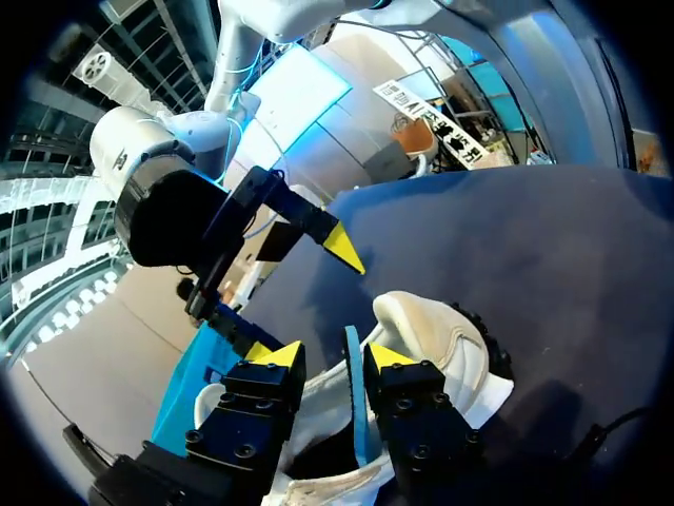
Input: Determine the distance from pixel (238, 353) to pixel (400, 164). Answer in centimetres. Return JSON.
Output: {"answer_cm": 143.5}
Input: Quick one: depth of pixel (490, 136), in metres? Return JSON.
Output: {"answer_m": 1.603}
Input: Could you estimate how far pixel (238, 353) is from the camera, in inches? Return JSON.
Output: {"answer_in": 5.9}
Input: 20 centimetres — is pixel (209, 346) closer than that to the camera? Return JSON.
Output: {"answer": false}
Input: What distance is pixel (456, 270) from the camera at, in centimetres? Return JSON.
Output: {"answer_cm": 23.2}
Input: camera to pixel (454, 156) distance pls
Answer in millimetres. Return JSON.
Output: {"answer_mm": 1610}
